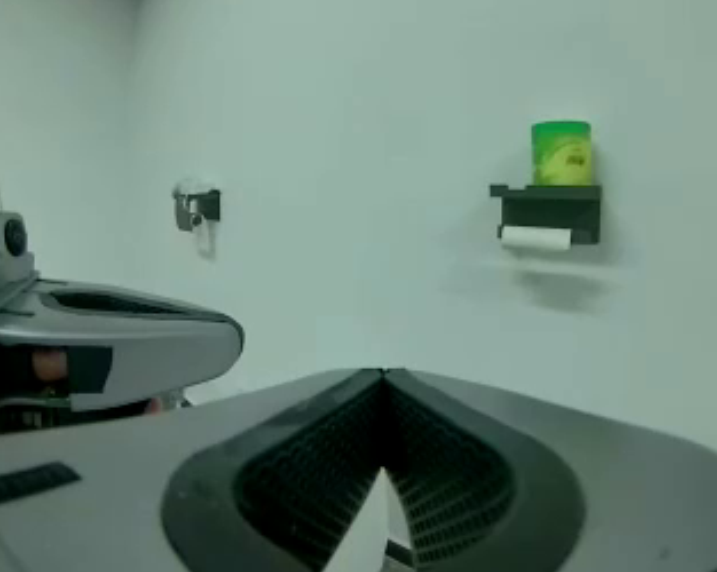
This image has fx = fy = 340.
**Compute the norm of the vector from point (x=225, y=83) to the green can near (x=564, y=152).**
Somewhere around 112.7 centimetres.

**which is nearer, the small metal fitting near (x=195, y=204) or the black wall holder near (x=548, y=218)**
That would be the black wall holder.

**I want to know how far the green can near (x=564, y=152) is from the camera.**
41.1 centimetres.

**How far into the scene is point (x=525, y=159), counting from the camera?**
Around 52.3 centimetres.

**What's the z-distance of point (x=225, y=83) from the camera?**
The depth is 103.9 centimetres.

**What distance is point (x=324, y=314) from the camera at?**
Depth: 91.1 centimetres.

